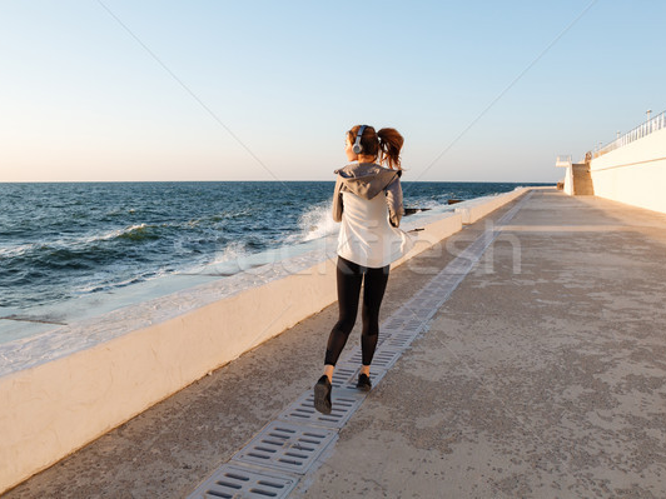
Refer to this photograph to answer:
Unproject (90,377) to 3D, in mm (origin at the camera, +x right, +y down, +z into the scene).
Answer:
(-1370, 723, 2821)

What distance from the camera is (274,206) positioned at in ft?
192

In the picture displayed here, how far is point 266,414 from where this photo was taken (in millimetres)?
3191

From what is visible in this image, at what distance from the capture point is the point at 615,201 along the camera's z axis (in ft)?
108

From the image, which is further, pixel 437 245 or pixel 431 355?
pixel 437 245

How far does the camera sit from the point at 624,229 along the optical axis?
14807 mm

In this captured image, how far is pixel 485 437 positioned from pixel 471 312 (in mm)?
3003

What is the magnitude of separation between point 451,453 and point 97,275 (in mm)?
17236

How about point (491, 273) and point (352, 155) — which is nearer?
point (352, 155)

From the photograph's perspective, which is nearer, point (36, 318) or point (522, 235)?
point (36, 318)

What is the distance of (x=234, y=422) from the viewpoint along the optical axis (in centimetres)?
308

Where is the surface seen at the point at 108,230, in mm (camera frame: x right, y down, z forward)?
(-14576, -1219, 32318)

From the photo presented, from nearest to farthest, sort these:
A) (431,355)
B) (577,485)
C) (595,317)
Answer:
(577,485) → (431,355) → (595,317)

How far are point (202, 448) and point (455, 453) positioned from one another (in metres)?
1.40

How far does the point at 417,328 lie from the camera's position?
510 cm

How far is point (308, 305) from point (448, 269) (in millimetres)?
3875

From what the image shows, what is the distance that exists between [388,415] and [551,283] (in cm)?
506

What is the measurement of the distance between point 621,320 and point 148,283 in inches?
201

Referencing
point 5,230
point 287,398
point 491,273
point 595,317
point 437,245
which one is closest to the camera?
point 287,398

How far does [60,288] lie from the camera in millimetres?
15496

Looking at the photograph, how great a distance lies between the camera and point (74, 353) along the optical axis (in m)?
2.70

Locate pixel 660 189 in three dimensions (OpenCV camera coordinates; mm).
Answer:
(15304, -2809, 22528)

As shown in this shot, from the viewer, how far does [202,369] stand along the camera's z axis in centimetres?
377
